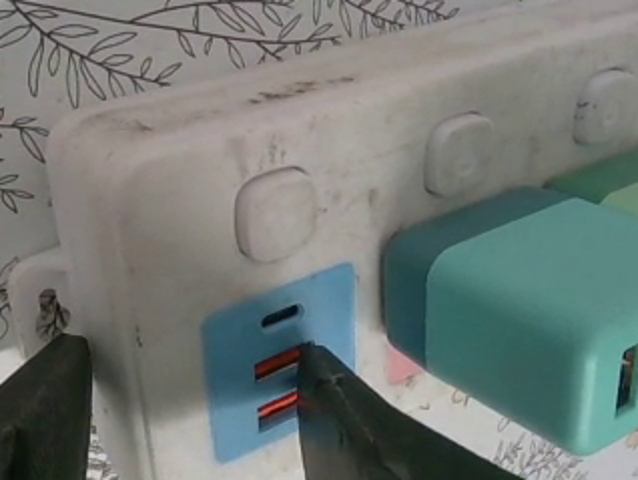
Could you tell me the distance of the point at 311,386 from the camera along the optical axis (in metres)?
0.129

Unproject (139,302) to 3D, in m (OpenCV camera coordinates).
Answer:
(-0.029, 0.010, 0.124)

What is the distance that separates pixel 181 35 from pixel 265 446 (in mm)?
80

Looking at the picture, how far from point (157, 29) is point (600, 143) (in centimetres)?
9.9

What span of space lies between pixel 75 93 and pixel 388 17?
73mm

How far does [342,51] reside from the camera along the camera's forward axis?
0.161m

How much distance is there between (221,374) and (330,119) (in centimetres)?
4.8

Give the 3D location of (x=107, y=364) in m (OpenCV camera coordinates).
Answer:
(-0.037, 0.022, 0.134)

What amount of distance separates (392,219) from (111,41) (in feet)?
0.200

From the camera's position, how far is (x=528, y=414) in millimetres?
134

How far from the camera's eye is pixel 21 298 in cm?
14.2

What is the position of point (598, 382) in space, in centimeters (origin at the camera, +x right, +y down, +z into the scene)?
(4.1, 2.1, 12.6)

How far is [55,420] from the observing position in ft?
0.357

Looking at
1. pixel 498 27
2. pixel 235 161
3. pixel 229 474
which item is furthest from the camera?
pixel 498 27

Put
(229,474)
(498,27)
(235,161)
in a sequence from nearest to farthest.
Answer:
(235,161), (229,474), (498,27)

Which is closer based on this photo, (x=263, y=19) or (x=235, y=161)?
(x=235, y=161)

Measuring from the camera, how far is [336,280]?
14.7 cm

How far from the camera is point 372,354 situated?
0.529ft

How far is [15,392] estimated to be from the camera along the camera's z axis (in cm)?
10.6

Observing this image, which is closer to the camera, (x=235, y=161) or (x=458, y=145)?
(x=235, y=161)

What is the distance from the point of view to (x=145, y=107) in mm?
132

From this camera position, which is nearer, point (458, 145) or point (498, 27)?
point (458, 145)

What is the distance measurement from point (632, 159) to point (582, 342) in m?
0.074
